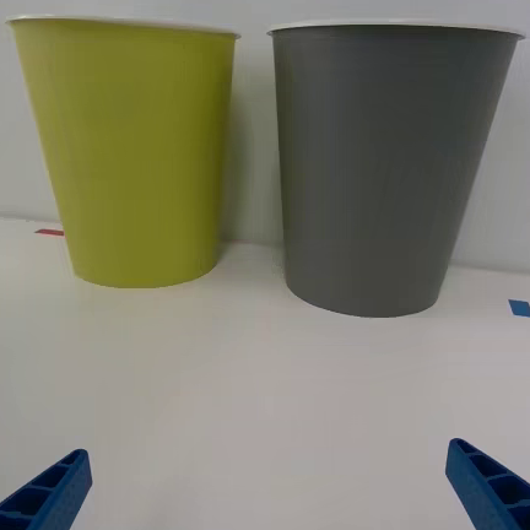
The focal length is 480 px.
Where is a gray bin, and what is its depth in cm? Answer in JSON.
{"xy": [380, 155], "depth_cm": 36.5}
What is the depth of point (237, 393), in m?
0.33
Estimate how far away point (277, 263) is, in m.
0.56
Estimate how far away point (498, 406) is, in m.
0.32
